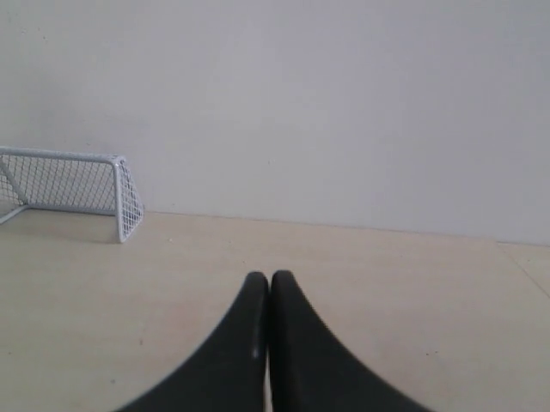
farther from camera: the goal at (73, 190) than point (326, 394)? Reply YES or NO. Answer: YES
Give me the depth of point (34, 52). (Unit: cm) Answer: 60.8 cm
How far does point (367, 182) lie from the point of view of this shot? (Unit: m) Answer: 0.669 m
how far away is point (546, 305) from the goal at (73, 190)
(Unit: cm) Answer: 69.2 cm
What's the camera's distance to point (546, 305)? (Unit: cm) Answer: 53.8 cm
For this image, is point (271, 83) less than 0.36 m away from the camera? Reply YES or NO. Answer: NO
